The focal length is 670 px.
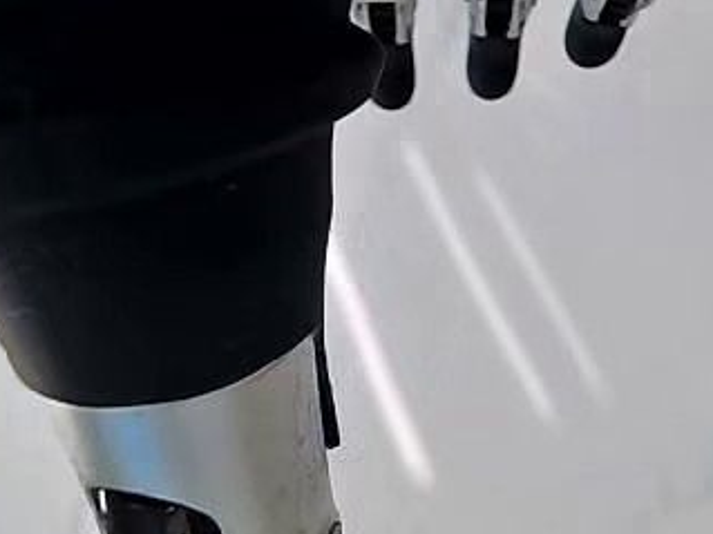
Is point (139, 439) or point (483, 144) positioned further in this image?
point (483, 144)

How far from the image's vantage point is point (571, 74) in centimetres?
62.4

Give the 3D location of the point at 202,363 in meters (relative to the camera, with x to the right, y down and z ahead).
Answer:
(-0.014, 0.009, 0.063)

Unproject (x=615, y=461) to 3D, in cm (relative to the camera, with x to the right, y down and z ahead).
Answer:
(23.0, 17.3, 59.0)

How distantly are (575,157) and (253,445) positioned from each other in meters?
0.604

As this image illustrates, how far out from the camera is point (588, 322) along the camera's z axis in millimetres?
608

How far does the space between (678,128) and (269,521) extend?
1.951ft

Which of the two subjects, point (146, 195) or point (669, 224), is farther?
point (669, 224)

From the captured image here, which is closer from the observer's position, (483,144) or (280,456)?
(280,456)

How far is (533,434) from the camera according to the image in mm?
634

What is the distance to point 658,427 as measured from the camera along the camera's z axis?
0.571 metres

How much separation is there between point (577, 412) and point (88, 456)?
1.963 ft

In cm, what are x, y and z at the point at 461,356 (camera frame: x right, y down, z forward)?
(10.6, 9.0, 67.8)

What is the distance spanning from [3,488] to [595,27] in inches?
34.13

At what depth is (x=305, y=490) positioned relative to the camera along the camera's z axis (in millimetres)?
76

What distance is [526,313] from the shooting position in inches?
25.18

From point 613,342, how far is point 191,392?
589 millimetres

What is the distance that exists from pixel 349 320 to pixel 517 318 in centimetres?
19.9

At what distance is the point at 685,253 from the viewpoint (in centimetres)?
56.4

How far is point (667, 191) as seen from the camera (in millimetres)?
574

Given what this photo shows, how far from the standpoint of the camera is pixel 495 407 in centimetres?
65.7
